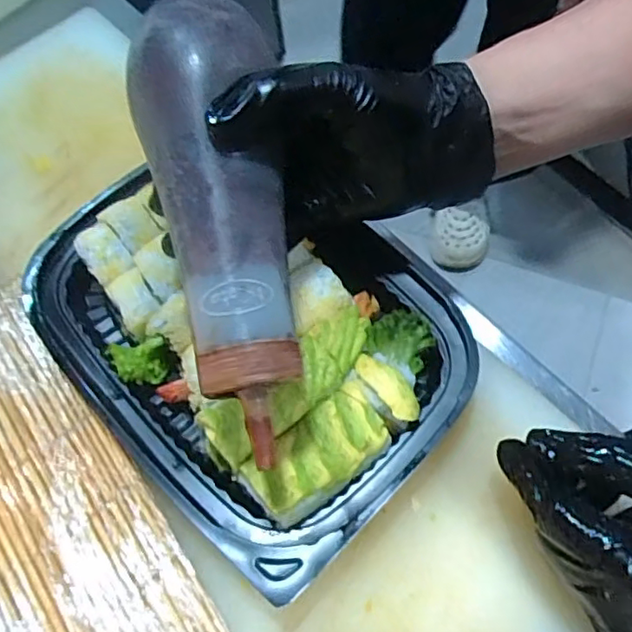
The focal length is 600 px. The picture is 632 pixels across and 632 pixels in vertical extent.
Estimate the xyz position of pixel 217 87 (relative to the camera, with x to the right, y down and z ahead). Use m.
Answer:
(-0.040, -0.092, 0.242)

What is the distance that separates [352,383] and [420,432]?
43 mm

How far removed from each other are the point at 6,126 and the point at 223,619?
36.9cm

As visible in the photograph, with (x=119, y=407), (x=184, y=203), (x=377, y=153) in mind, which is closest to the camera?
(x=184, y=203)

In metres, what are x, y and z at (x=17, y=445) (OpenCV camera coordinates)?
(-0.162, 0.070, 0.326)

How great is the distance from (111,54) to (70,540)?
366 mm

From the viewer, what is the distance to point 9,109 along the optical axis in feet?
1.456

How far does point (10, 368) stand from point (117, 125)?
20.6 cm

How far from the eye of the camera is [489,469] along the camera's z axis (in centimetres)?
32.3

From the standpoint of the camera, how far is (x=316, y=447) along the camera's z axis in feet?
0.951

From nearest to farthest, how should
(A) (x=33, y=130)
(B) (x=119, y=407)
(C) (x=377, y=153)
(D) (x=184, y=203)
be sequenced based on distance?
(D) (x=184, y=203) < (C) (x=377, y=153) < (B) (x=119, y=407) < (A) (x=33, y=130)

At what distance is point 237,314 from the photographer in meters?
0.236

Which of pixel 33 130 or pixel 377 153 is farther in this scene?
pixel 33 130

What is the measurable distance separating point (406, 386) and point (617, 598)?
126 mm

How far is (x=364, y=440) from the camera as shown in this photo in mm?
296

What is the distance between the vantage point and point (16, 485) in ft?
1.044

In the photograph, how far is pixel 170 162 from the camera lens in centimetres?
24.7

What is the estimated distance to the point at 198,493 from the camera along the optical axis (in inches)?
11.72

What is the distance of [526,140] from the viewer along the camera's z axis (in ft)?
1.006

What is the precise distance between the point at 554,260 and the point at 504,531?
1087 mm

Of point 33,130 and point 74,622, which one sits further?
point 33,130

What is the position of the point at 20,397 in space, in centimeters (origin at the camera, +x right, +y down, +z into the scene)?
(-16.5, 4.5, 33.4)

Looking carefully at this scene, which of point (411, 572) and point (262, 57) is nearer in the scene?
point (262, 57)
